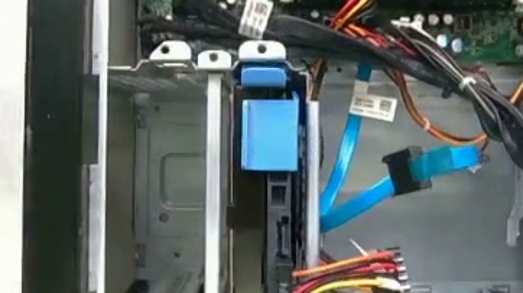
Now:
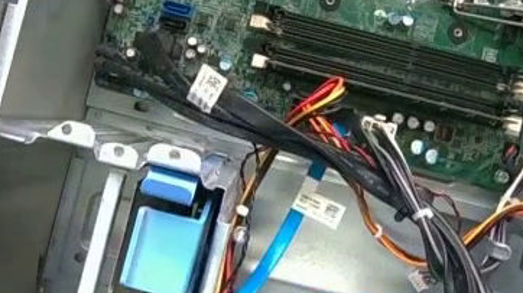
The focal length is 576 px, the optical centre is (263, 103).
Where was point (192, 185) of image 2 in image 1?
[282, 70]
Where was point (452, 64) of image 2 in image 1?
out of view
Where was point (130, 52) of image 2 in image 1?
[169, 17]
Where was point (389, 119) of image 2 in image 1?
[412, 19]
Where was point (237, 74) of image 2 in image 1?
hidden
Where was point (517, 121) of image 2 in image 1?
out of view
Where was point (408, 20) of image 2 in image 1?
out of view
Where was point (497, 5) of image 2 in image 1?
out of view
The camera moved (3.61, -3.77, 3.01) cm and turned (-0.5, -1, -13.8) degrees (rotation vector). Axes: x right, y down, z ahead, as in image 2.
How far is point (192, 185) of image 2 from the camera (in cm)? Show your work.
Match in image 1: (282, 70)
Lens distortion: small
Without the rotation = (282, 70) rotated by (0.5, 1, 13.8) degrees = (300, 72)
Shift in y = 72 - 185 = -113 px
Pixels from centre = 72 - 103 = -31 px
Depth = (focal length × move down - pixels from centre × move ahead) / shift = (576 × (-3.77) - (-31) × 3.01) / (-113) = (-2171.52 - (-93.31)) / (-113) = -2078.21 / (-113) = 18.4 cm
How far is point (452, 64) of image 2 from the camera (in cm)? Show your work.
Match in image 1: out of view, so can't triangulate
Estimated depth ≈ 31.8 cm
